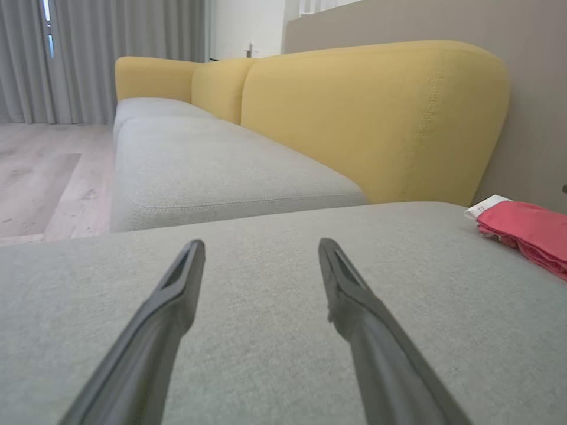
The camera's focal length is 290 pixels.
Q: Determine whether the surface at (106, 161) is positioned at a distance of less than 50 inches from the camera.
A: No.
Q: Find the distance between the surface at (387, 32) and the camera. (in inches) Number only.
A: 42.6
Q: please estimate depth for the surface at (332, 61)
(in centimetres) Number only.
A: 91.0
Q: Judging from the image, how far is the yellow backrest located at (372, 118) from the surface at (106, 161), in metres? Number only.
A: 1.717
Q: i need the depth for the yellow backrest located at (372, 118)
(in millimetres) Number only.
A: 754
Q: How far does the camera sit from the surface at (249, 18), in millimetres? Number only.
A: 2084
